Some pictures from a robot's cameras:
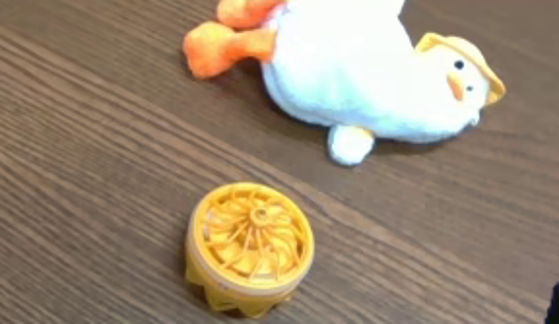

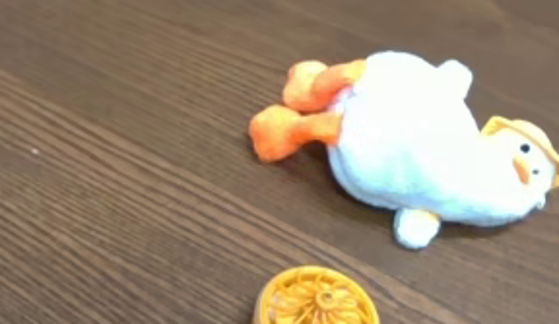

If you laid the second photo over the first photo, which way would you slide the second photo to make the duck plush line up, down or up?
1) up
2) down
1
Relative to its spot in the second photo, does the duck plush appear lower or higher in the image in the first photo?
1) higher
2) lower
1
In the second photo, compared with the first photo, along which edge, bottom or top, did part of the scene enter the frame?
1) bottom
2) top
2
